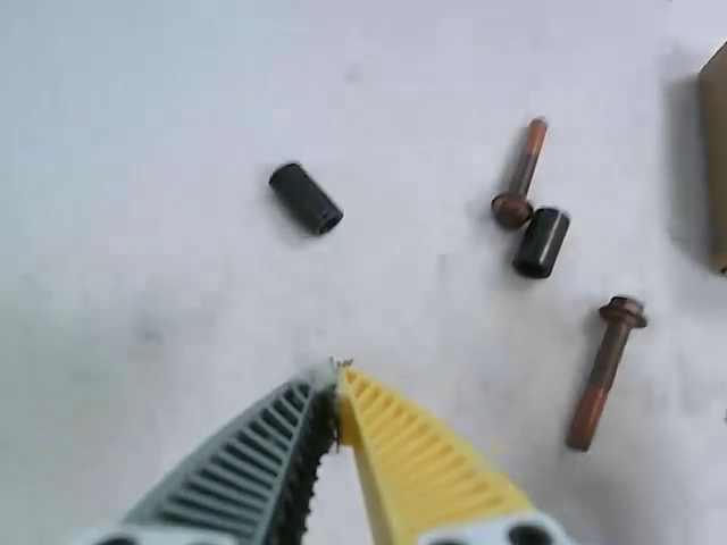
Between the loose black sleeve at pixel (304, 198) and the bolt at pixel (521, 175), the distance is 11.1 cm.
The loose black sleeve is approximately 1.8 cm in width.
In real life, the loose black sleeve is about 3.6 cm long.
